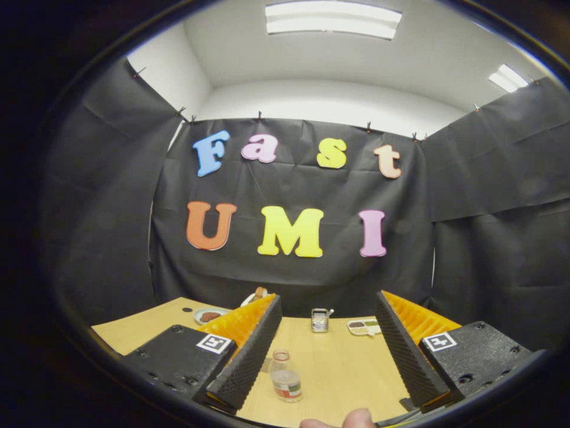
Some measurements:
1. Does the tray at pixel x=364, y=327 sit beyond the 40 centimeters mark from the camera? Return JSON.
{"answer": true}
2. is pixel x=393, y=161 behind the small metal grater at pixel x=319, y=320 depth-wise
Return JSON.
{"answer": true}
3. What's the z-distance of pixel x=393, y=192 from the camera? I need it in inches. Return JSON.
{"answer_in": 40.3}
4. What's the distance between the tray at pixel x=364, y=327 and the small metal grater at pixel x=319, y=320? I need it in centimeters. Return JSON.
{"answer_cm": 19.6}
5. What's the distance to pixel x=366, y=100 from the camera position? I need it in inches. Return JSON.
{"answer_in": 55.1}
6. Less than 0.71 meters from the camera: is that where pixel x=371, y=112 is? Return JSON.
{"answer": false}
